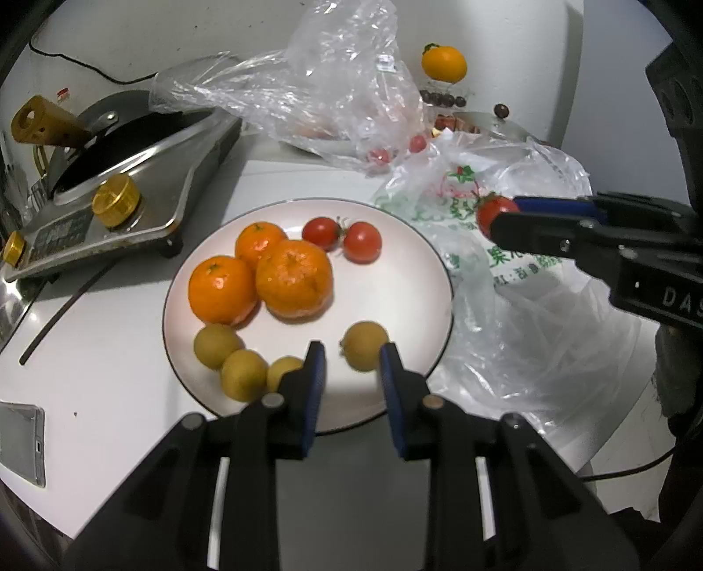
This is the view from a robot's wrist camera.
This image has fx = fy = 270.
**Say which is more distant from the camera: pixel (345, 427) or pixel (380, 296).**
Pixel (380, 296)

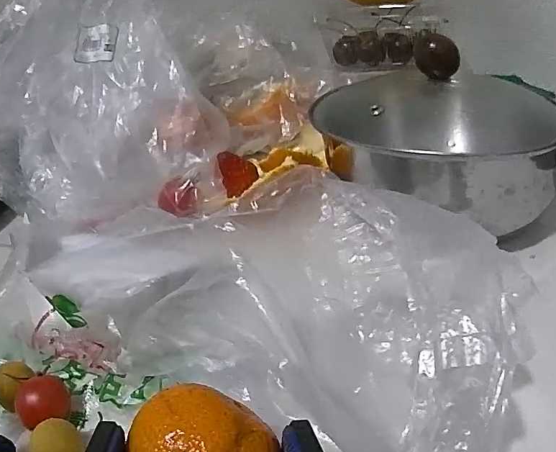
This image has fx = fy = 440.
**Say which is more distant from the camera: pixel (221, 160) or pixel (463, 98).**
Pixel (221, 160)

